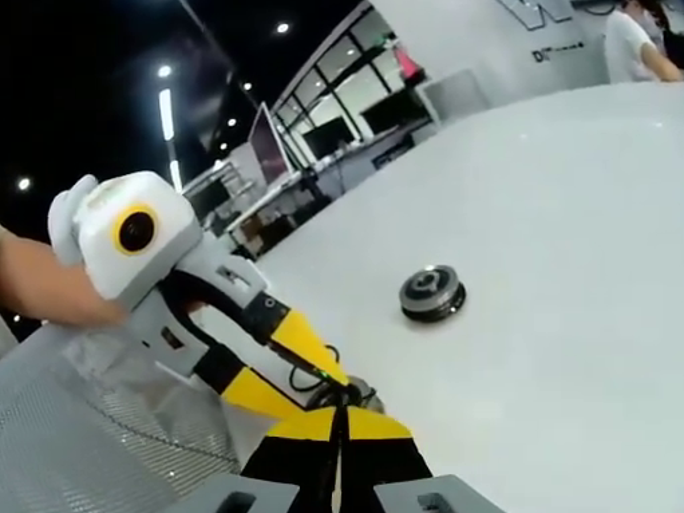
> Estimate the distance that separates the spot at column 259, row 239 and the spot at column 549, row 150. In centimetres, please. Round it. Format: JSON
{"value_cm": 308}
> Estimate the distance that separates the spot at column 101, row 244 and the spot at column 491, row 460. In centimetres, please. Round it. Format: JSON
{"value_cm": 20}
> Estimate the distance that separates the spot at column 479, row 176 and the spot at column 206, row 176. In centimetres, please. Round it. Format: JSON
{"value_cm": 496}
